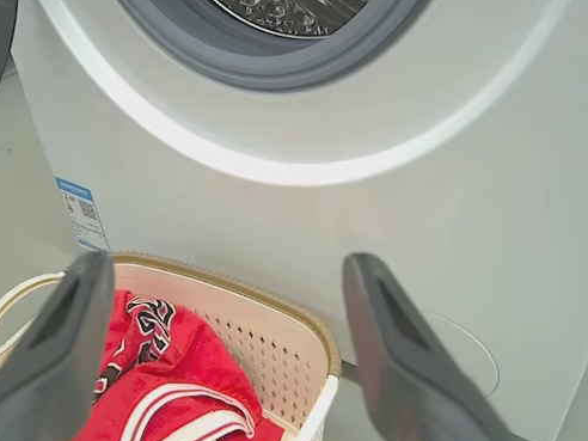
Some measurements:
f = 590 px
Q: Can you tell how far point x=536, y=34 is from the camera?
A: 15.3 inches.
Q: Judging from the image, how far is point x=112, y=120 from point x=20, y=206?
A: 19.3 inches.
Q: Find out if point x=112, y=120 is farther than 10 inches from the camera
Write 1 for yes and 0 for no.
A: 1
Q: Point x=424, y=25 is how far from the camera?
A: 16.9 inches.
